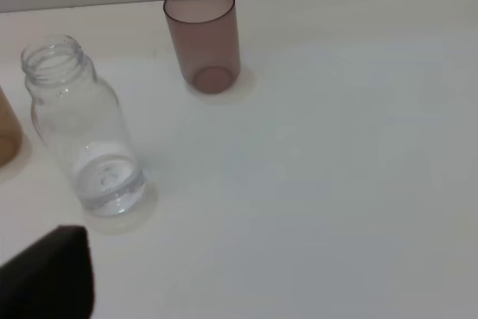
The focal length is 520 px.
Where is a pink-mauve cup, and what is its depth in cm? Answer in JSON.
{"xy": [203, 36], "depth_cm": 49.7}
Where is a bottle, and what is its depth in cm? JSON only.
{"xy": [82, 127], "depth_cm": 38.5}
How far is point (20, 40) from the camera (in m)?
0.648
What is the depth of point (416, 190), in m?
0.448
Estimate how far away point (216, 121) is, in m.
0.524
